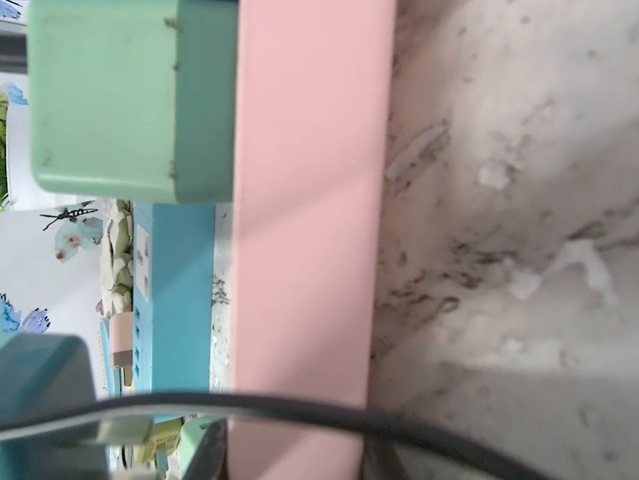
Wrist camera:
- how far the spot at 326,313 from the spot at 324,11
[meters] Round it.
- about 0.05 m
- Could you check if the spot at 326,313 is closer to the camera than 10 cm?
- yes
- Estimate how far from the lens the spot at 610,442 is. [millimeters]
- about 66 mm
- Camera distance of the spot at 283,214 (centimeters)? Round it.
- about 7 cm
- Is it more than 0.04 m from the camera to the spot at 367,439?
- yes
